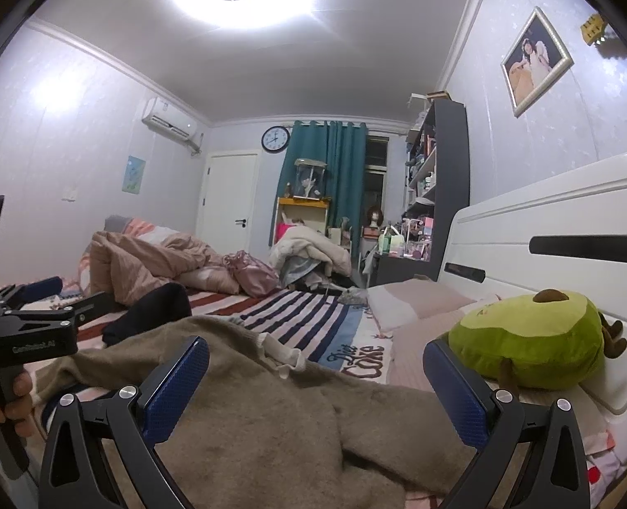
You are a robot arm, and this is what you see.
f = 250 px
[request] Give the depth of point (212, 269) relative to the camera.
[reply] The camera is 1.26m from point (212, 269).
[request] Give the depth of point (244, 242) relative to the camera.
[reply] The camera is 3.54m from point (244, 242).
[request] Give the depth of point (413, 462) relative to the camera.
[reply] The camera is 0.22m from point (413, 462).
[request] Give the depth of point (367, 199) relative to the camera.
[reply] The camera is 3.27m from point (367, 199).
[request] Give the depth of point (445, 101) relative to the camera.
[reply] The camera is 1.46m from point (445, 101).
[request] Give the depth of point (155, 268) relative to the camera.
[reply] The camera is 0.91m from point (155, 268).
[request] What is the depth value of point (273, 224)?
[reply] Approximately 3.34m.
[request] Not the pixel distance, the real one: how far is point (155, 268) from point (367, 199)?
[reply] About 2.84m.
